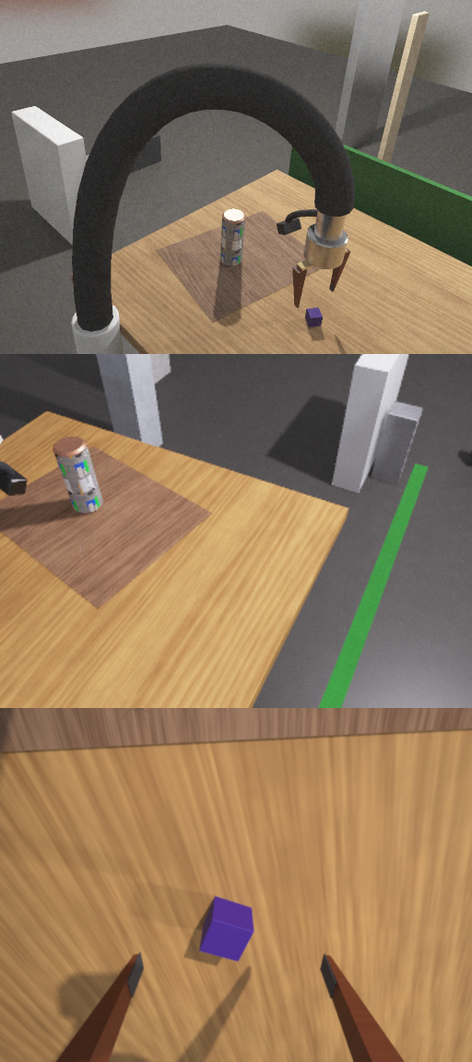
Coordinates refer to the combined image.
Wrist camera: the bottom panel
[request] Estimate the straight-line distance from the gripper tips to the cube.
Options: 2.8 cm | 12.4 cm | 25.9 cm | 5.9 cm
[reply] 2.8 cm
